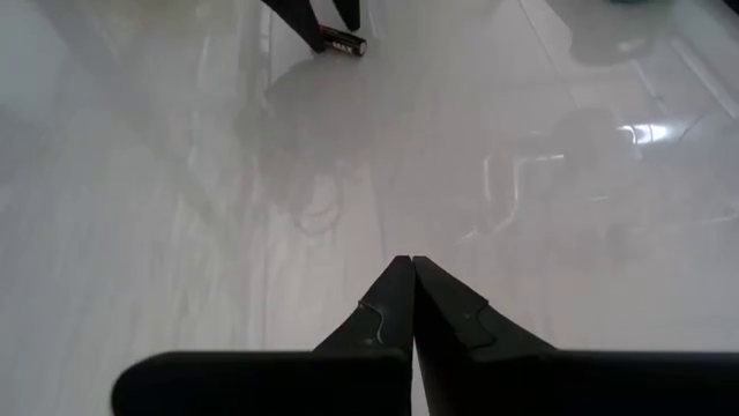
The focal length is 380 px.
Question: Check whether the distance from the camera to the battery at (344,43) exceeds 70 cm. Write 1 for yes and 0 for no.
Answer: 0

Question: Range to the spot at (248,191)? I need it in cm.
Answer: 23.8 cm

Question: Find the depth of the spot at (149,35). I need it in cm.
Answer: 32.0 cm

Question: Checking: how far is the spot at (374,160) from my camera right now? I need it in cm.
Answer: 25.1 cm

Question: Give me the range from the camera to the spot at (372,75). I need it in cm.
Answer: 29.2 cm

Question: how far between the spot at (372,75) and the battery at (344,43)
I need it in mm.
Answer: 37 mm

